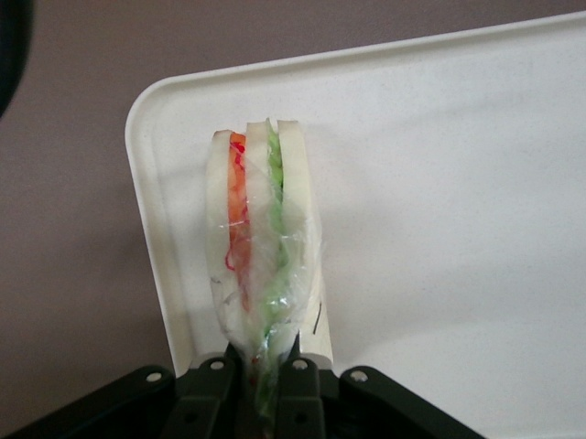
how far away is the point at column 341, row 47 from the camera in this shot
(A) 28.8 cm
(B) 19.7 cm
(B)
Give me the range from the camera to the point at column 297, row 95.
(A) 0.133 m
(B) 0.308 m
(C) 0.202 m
(C)
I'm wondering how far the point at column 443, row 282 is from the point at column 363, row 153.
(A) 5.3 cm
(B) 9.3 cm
(B)
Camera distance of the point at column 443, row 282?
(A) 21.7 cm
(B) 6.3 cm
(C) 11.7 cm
(A)
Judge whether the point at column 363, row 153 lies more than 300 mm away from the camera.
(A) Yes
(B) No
(B)
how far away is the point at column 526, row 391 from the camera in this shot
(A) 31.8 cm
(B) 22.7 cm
(B)
